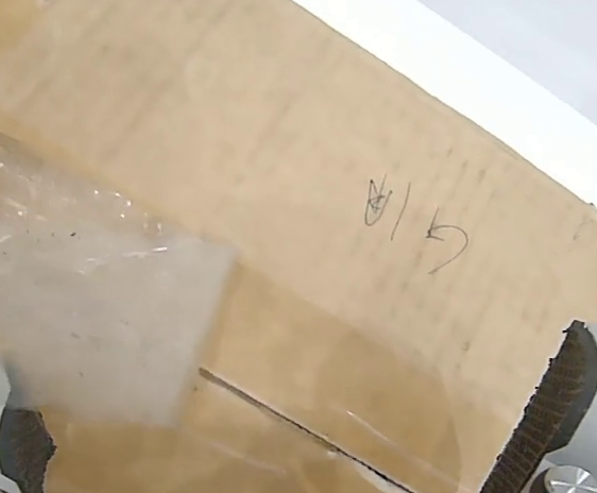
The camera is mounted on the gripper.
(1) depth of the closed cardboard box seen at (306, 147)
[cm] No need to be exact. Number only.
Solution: 17
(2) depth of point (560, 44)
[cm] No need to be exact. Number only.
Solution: 146
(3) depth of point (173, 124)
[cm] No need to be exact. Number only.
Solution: 16
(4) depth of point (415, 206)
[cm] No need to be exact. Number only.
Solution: 17
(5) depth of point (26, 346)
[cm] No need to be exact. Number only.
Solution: 13
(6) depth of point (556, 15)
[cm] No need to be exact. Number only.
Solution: 151
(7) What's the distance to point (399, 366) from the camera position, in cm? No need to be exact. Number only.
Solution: 15
